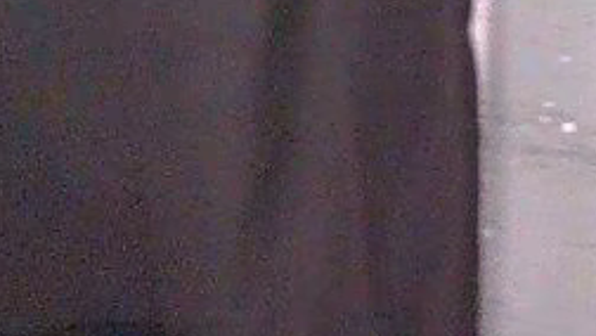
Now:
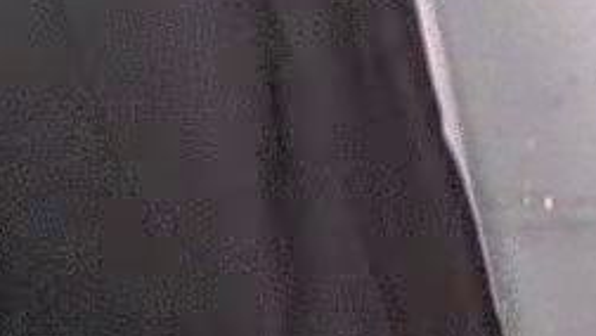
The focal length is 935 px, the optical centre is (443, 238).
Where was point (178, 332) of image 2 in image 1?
[133, 172]
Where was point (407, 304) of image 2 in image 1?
[388, 204]
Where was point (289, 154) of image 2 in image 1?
[301, 8]
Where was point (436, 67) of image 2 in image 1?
out of view
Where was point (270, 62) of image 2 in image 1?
out of view
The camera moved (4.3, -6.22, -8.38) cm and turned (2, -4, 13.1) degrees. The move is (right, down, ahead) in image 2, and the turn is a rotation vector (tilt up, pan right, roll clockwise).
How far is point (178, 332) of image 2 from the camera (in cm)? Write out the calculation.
Match in image 1: (133, 172)
Lens distortion: small
Without the rotation = (133, 172) rotated by (-2, 4, -13.1) degrees = (201, 269)
Disparity in y = 269 − 332 = -63 px
Pixels from centre = 269 − 238 = 31 px
Depth = (focal length × move down − pixels from centre × move ahead) ÷ disparity = (935 × (-6.22) − 31 × (-8.38)) ÷ (-63) = (-5815.7 − (-259.78)) ÷ (-63) = -5555.92 ÷ (-63) = 88.2 cm
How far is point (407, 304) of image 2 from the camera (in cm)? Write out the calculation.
Match in image 1: (388, 204)
Lens distortion: small
Without the rotation = (388, 204) rotated by (-2, 4, -13.1) degrees = (450, 242)
Disparity in y = 242 − 304 = -62 px
Pixels from centre = 242 − 238 = 4 px
Depth = (focal length × move down − pixels from centre × move ahead) ÷ disparity = (935 × (-6.22) − 4 × (-8.38)) ÷ (-62) = (-5815.7 − (-33.52)) ÷ (-62) = -5782.18 ÷ (-62) = 93.3 cm
